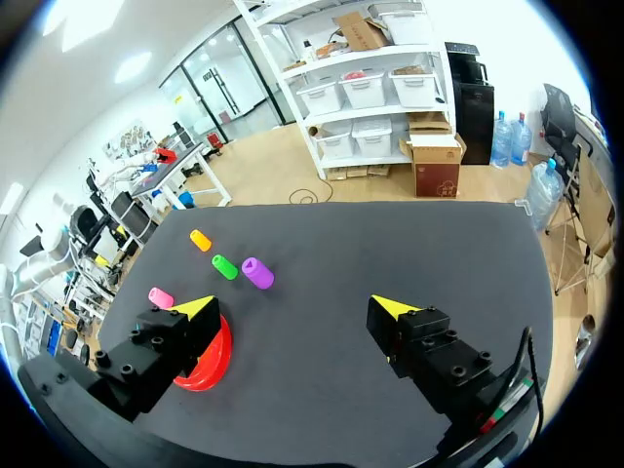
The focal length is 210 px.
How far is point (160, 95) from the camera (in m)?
3.310
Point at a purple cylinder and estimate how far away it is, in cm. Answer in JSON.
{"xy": [258, 274], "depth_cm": 33.3}
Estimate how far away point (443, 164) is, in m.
1.058
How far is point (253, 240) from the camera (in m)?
0.450
